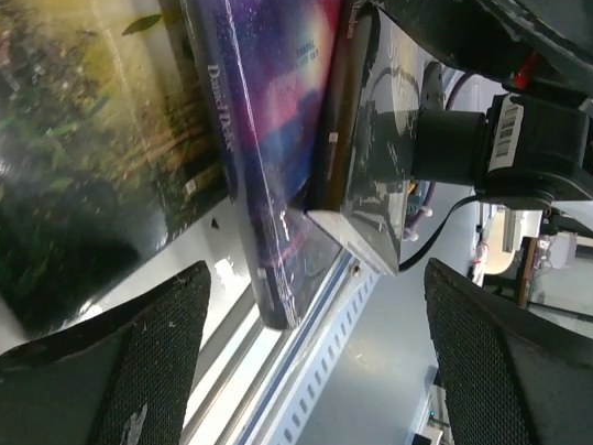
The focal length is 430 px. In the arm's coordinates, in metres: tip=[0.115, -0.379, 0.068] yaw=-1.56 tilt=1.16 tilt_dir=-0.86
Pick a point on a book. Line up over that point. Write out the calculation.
Book: pixel (263, 8)
Going straight down, the gripper lands at: (243, 256)
Offset right in the image ≈ 0.001 m
Offset up in the image ≈ 0.086 m
Image right, in the arm's axes = (cos(yaw), sin(yaw)) = (cos(-1.56), sin(-1.56)) = (0.011, -1.000)
Image up, in the arm's axes = (-sin(yaw), cos(yaw)) = (1.000, 0.011)
Move = offset right · image right + offset up · image up = 0.001 · (0.011, -1.000) + 0.086 · (1.000, 0.011) = (0.086, 0.000) m
Goal = tip + move = (0.115, -0.379) + (0.086, 0.000) = (0.201, -0.379) m
Distance to move = √(0.086² + 0.000²) = 0.086 m
Lined up before moving (within 0.02 m)? 0.086 ≥ 0.02, so no
